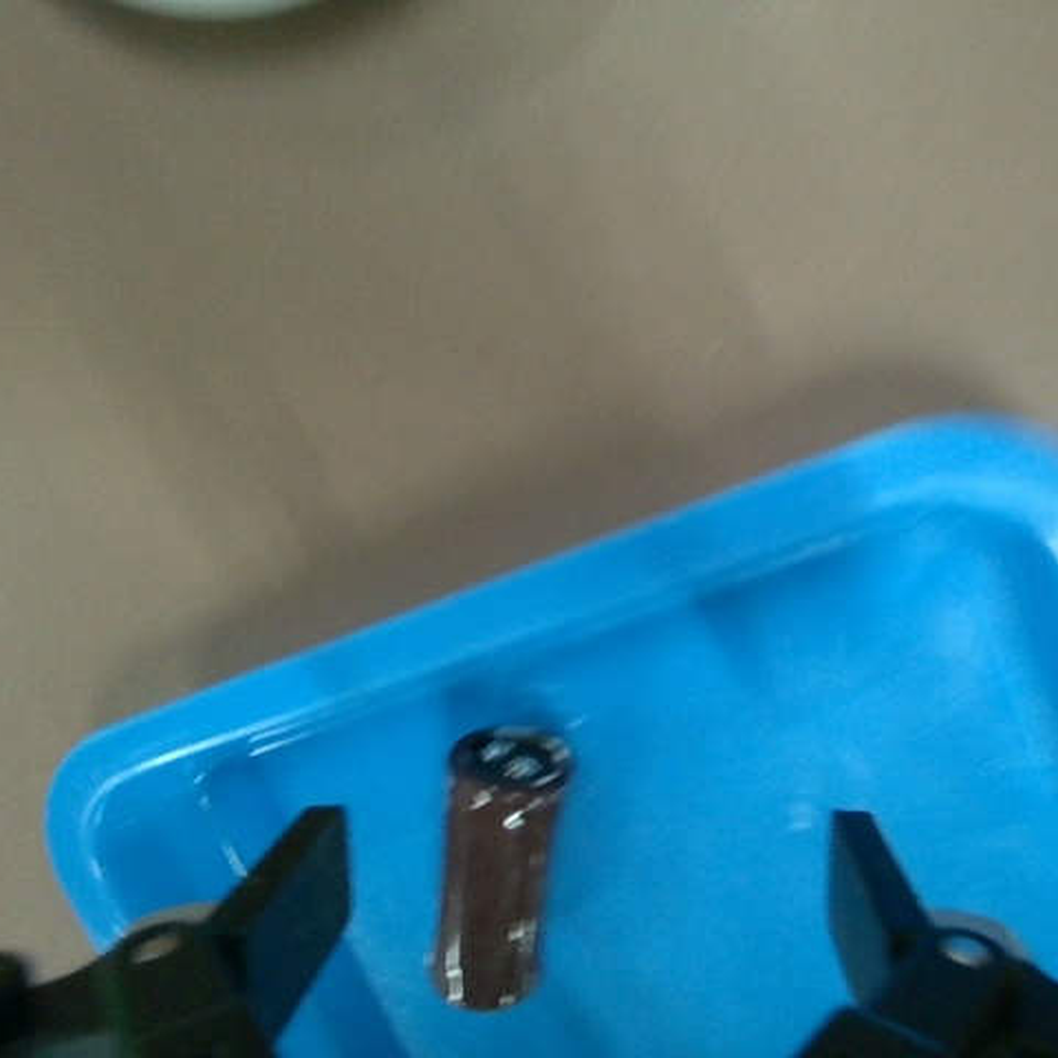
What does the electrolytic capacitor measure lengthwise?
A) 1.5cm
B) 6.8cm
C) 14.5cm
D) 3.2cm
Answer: B
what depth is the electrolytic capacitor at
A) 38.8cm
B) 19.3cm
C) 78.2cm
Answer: B
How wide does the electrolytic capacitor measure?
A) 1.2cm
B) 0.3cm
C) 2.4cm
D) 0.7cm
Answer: C
